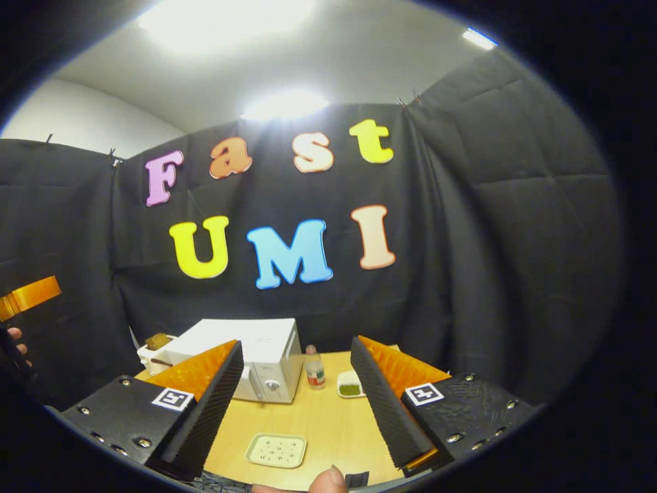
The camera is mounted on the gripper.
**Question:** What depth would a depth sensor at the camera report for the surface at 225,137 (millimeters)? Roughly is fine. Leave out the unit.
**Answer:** 891

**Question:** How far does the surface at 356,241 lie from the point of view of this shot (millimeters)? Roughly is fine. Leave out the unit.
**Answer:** 893

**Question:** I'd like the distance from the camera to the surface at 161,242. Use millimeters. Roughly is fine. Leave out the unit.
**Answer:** 844

